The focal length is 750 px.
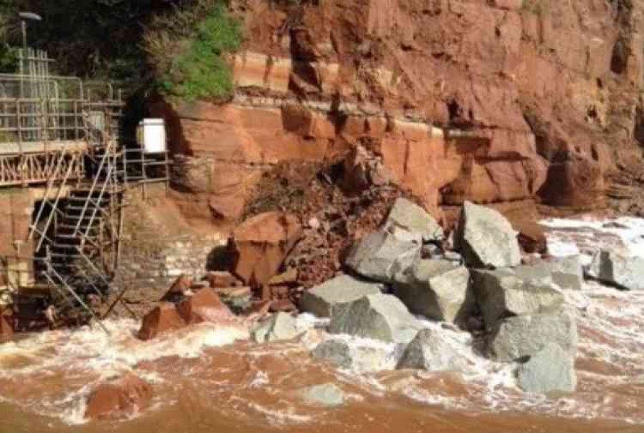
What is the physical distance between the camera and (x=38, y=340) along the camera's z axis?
12648 millimetres

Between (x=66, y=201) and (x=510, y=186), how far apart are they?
482 inches

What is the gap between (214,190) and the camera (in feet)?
51.0

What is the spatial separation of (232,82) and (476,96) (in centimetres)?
740

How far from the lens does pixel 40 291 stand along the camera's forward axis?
13.4m

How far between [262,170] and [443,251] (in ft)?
14.2

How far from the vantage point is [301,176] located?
1648cm

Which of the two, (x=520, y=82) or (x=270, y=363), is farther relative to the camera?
(x=520, y=82)

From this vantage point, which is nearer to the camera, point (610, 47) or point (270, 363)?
point (270, 363)

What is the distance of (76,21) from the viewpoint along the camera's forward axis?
1973cm

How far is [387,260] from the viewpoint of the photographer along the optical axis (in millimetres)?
13898

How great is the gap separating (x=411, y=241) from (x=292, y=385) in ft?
16.3

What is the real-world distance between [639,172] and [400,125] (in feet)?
38.2

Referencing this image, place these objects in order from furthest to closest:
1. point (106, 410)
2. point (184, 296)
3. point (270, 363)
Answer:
1. point (184, 296)
2. point (270, 363)
3. point (106, 410)

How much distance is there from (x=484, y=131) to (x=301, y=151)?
5.85 meters

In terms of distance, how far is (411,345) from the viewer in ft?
37.4

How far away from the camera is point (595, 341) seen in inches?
503

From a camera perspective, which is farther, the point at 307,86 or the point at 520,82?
the point at 520,82

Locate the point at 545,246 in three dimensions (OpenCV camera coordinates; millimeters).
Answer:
(5190, 702, 17422)

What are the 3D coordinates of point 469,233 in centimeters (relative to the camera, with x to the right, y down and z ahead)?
(288, 33, 1464)

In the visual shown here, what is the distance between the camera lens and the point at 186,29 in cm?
1656

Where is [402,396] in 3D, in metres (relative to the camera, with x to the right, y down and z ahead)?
(1.10, 2.45, 10.26)

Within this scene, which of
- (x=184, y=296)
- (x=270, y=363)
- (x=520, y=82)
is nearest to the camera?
(x=270, y=363)
